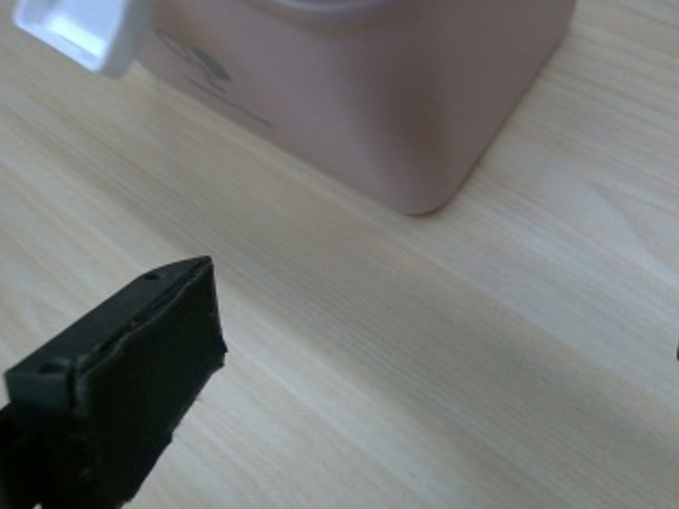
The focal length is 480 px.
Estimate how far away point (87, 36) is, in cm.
14.7
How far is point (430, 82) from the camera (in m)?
0.148
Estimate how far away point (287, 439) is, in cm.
19.5
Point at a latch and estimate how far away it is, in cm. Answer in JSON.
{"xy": [82, 16], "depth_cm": 14.9}
